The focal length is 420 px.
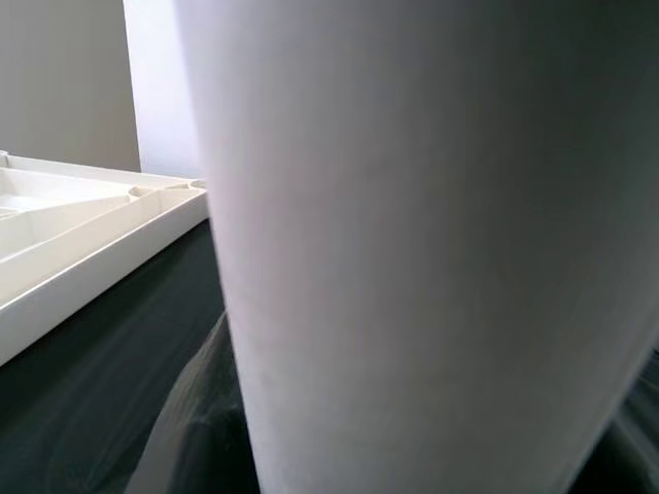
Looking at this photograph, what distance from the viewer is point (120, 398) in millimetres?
208

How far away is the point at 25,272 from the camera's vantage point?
283 mm

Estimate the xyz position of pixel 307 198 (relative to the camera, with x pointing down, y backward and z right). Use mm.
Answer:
(-5, -48, -2)

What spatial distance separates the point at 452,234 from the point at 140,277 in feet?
1.15

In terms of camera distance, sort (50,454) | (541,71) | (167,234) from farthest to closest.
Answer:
(167,234)
(50,454)
(541,71)

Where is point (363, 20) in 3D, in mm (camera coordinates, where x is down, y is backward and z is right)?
(-20, -39, 3)

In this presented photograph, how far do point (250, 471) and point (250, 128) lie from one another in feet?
0.17

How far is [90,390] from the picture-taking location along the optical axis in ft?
0.70

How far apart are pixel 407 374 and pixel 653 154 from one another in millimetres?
35

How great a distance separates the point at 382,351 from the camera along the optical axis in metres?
0.05

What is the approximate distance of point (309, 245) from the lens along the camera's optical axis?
49 millimetres

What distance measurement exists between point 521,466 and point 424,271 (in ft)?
0.12

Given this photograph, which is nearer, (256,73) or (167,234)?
(256,73)

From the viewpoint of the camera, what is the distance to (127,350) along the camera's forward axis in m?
0.25

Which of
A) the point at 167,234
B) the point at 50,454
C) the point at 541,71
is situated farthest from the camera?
the point at 167,234

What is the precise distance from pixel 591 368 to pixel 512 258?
0.02m

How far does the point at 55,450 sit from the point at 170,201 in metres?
0.32

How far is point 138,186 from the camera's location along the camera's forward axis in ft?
1.54

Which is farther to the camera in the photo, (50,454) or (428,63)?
(50,454)

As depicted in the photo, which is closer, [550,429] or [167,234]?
[550,429]

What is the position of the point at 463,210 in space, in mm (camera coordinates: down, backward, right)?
(-3, -43, 14)

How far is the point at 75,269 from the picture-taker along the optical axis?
27.7cm

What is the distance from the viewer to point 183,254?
0.40m
